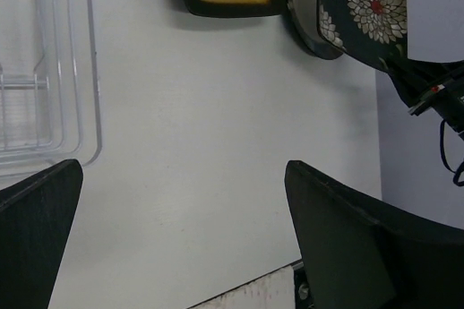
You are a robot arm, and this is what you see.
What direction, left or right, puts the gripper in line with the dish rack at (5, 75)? left
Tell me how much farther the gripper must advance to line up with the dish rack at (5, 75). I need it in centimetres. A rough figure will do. 17
